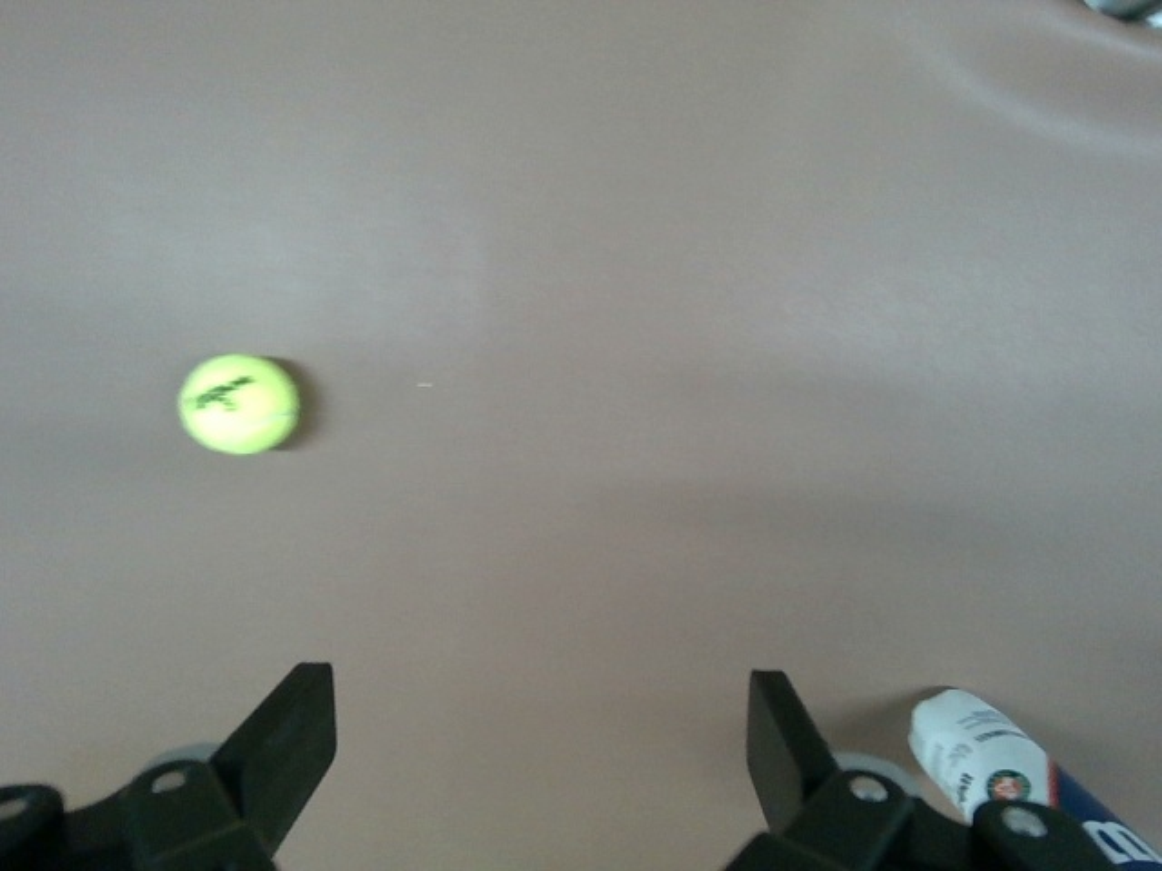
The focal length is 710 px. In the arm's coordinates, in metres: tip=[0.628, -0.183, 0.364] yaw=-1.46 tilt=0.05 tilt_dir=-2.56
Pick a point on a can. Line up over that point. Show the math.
Can: pixel (1015, 779)
Where the gripper would land: (562, 462)
Gap right in the picture ≈ 0.295 m
Gap up in the picture ≈ -0.203 m
Picture right, in the arm's axes = (cos(yaw), sin(yaw)) = (cos(-1.46), sin(-1.46)) = (0.111, -0.994)
Picture up, in the arm's axes = (-sin(yaw), cos(yaw)) = (0.994, 0.111)
Move = gap right · picture right + gap up · picture up = 0.295 · (0.111, -0.994) + (-0.203) · (0.994, 0.111) = (-0.169, -0.316) m
New position = tip + move = (0.628, -0.183) + (-0.169, -0.316) = (0.459, -0.499) m
Length of the move = √((-0.169)² + (-0.316)²) = 0.358 m
Lined up before moving (within 0.02 m)? 0.358 ≥ 0.02, so no
